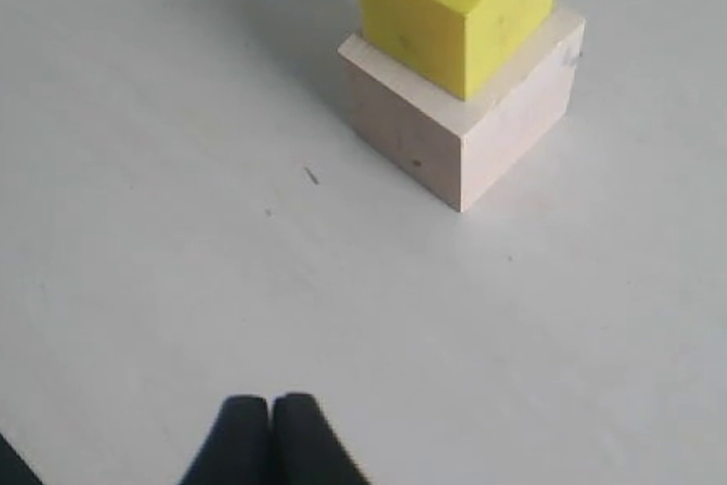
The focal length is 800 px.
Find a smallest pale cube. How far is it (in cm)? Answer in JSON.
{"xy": [451, 143], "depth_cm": 36.3}
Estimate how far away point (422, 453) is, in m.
0.375
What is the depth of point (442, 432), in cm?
37.7
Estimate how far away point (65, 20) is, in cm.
53.8
